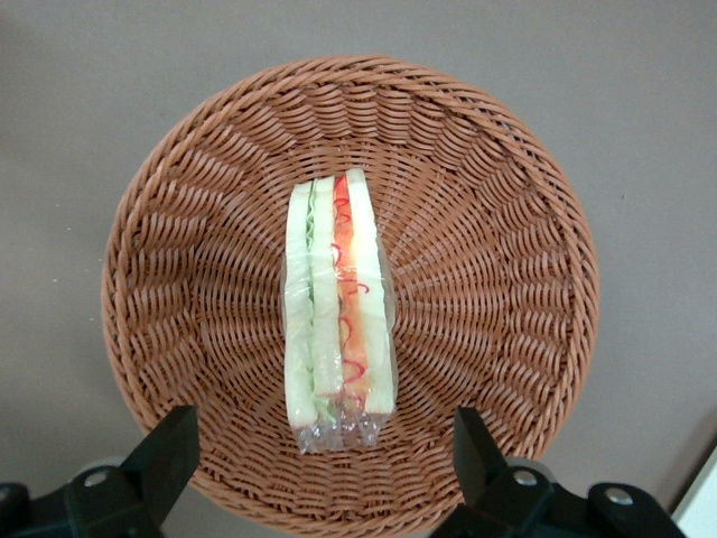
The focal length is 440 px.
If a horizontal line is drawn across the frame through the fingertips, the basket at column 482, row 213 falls above it.
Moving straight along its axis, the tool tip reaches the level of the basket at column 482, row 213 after 13.8 centimeters.
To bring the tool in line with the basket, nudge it right.
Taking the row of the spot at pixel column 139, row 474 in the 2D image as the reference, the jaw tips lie above it.
